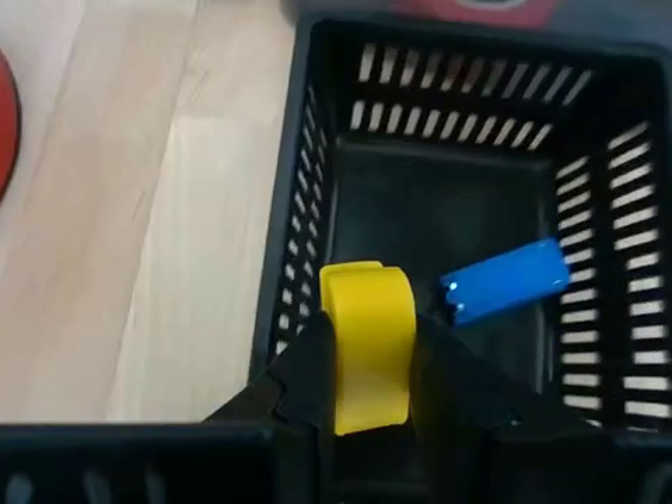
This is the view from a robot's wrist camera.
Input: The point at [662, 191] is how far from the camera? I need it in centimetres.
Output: 13.0 cm
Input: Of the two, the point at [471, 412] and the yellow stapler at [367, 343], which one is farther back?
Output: the yellow stapler at [367, 343]
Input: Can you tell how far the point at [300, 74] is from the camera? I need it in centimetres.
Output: 12.4 cm
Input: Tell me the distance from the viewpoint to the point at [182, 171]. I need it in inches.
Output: 6.8 in
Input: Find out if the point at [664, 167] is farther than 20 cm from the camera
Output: no
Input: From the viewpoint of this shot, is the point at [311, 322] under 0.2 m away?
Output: yes
